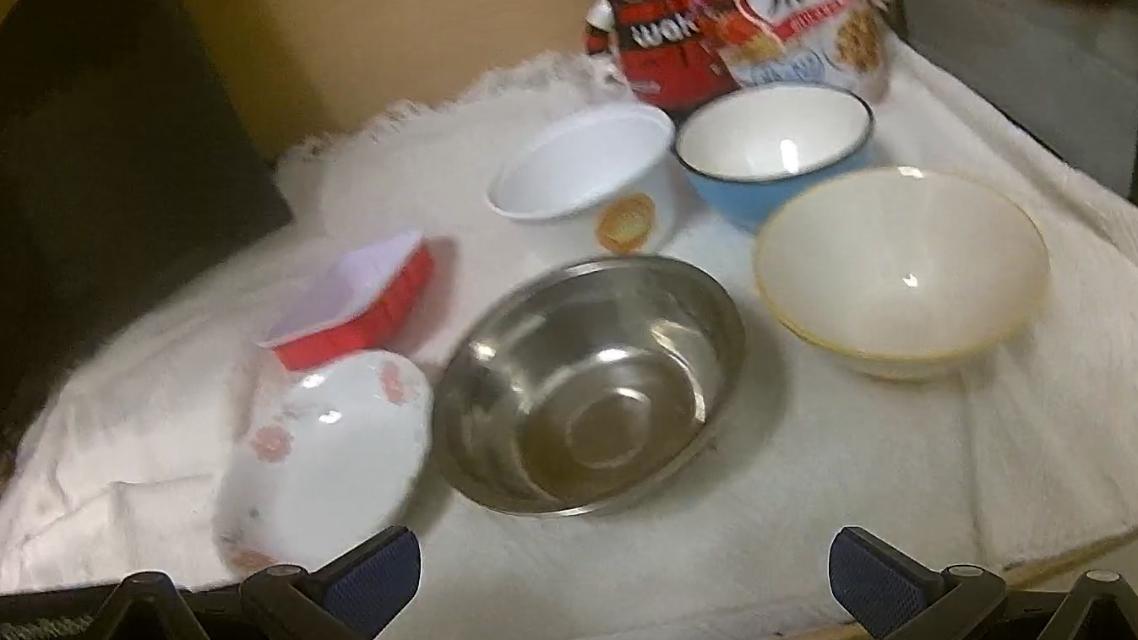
Input: Which side of the image centre has room free of the blue bowl at (757,145), right or left?
Output: left
Input: Would the blue bowl at (757,145) have to move rightward in the picture to reach its centre?
Output: no
Input: To make the centring error on the white plate at (320,474) worse, should the camera be rotated left or right?
Output: right
